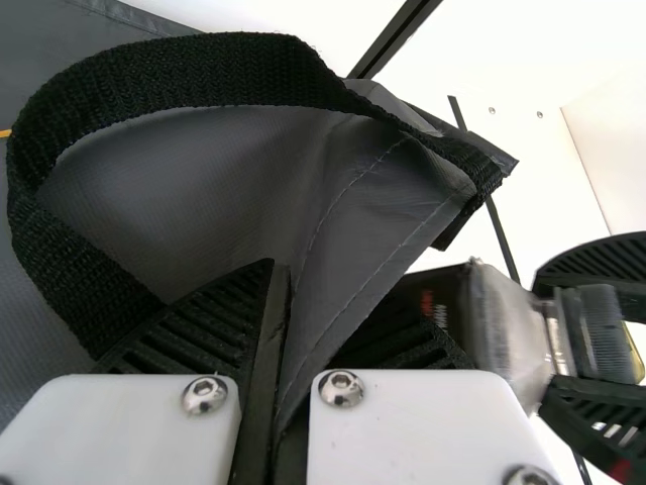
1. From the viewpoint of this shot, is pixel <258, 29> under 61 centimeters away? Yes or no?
Yes
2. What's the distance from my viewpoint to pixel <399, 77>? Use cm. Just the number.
51.3
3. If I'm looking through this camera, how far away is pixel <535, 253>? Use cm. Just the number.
58.0
